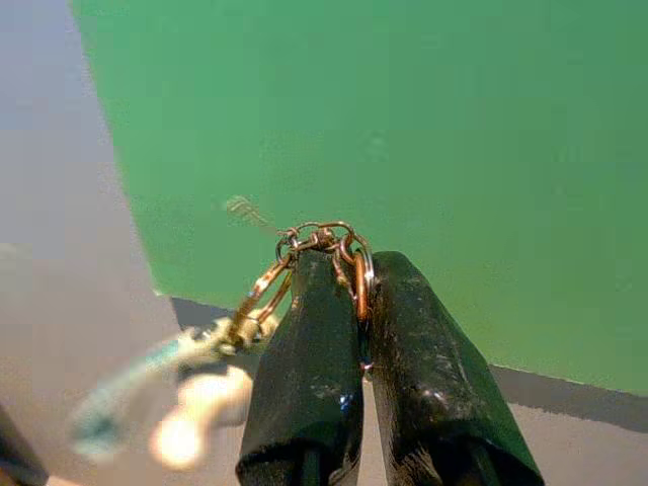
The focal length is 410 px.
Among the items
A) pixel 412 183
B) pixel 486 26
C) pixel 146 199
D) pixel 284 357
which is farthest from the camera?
pixel 146 199

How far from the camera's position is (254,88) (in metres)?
0.16

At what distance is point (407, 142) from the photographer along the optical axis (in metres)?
0.16

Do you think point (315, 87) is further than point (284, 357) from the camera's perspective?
Yes

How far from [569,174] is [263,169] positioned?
118mm

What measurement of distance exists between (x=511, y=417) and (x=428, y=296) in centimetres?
2.3

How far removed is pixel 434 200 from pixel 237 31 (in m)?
0.10

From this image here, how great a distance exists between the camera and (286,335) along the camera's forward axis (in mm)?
66

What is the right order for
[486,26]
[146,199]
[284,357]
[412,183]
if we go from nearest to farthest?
1. [284,357]
2. [486,26]
3. [412,183]
4. [146,199]

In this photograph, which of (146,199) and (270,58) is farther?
(146,199)

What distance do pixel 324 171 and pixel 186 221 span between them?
79 mm

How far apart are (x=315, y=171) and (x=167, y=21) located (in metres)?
0.08

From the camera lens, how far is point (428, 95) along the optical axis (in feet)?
0.48

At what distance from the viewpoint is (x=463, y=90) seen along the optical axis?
14.2cm

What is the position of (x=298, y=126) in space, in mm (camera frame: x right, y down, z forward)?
(-11, -45, 164)

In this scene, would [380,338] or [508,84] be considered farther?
[508,84]

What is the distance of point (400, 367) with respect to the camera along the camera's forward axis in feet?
0.20

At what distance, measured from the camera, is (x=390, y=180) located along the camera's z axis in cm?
16.5

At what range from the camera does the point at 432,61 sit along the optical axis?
13.9 cm

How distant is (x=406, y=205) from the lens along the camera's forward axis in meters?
0.17

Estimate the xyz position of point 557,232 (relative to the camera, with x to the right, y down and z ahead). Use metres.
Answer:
(0.089, -0.002, 0.156)

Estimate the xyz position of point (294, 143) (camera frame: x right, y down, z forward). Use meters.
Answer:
(-0.012, -0.039, 0.168)
